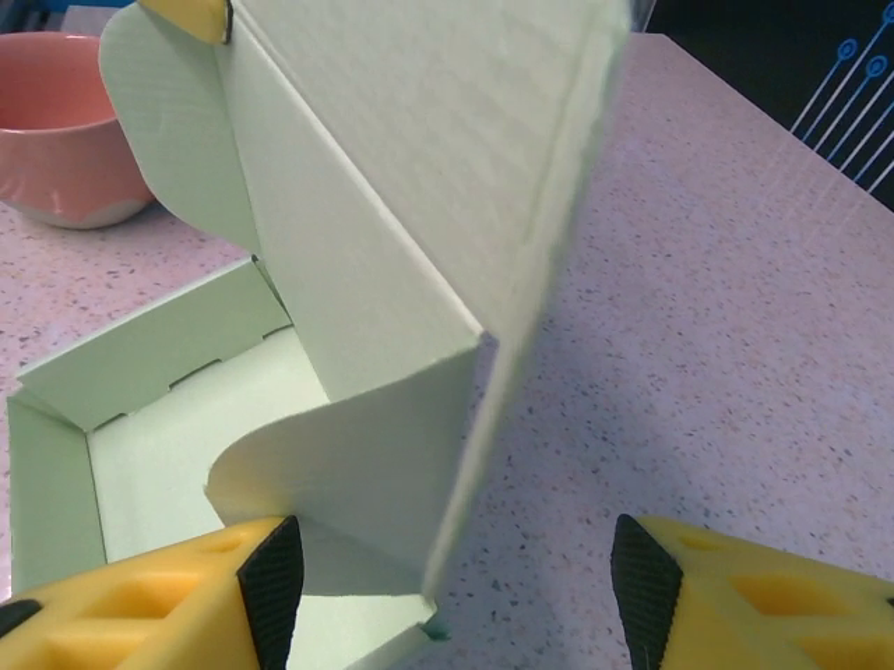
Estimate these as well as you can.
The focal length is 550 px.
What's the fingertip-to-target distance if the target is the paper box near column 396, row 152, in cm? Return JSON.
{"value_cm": 6}
